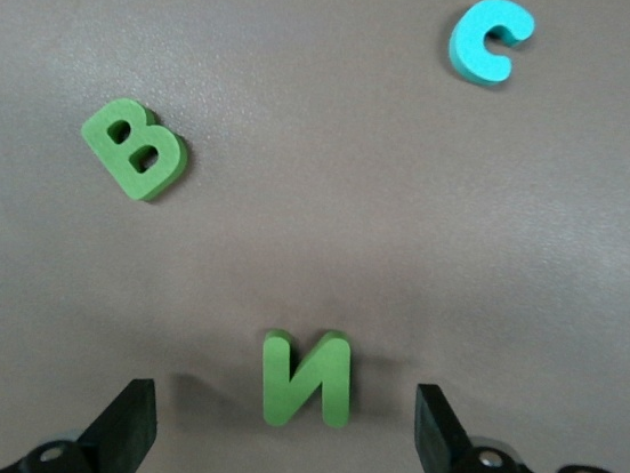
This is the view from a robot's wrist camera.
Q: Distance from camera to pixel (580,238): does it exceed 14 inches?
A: no
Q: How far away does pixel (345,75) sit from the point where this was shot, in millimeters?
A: approximately 149 millimeters
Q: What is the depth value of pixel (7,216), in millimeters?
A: approximately 156 millimeters
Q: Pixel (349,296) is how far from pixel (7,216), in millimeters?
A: approximately 125 millimeters
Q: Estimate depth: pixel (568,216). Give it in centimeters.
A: approximately 15.1 centimeters
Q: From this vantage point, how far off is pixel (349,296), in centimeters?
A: approximately 15.6 centimeters
